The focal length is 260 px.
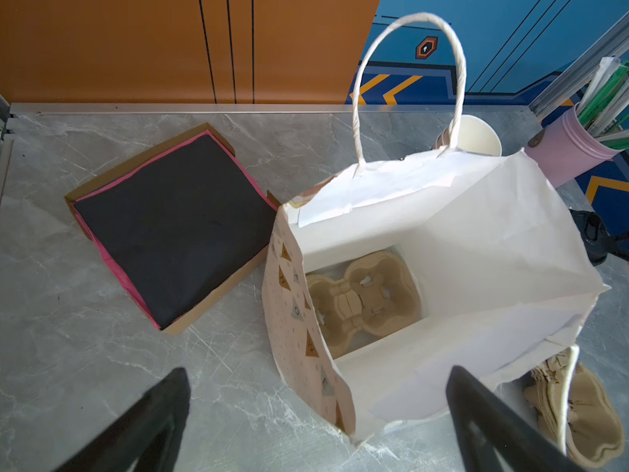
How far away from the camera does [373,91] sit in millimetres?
583

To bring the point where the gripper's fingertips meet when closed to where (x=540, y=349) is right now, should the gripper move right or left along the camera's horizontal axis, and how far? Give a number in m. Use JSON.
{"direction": "right", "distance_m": 0.149}

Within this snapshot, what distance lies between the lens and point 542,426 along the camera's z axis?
0.39 m

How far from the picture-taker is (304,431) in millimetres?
338

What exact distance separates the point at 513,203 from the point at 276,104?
44.4cm

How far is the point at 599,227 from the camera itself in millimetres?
401

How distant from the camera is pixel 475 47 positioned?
539 millimetres

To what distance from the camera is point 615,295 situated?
523mm

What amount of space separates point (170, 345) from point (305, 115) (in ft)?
1.44

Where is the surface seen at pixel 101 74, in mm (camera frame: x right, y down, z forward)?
(-343, -243, 430)

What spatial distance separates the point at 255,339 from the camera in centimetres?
36.5

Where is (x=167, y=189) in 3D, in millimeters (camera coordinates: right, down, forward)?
(-204, -60, 371)

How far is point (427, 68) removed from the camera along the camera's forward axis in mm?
558

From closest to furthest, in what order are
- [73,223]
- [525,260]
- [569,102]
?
1. [525,260]
2. [73,223]
3. [569,102]

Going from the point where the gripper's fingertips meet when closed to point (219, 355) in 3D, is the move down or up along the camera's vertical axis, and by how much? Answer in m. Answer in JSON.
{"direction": "down", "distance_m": 0.096}

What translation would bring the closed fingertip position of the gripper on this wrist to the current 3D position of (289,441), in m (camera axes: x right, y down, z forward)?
(-0.034, 0.189, 0.236)

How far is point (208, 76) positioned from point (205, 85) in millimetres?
19

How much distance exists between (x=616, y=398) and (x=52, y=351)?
2.756 ft

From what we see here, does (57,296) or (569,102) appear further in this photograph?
(569,102)

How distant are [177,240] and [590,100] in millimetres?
715

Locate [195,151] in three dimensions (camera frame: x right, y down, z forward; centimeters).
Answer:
(-17.8, -11.8, 40.0)

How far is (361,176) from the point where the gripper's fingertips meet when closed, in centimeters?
13.5

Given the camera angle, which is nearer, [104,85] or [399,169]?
[399,169]

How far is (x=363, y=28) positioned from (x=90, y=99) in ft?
1.59

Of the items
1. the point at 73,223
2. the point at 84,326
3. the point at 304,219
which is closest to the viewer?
the point at 304,219

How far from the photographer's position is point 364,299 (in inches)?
14.58

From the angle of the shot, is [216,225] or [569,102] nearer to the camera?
[216,225]
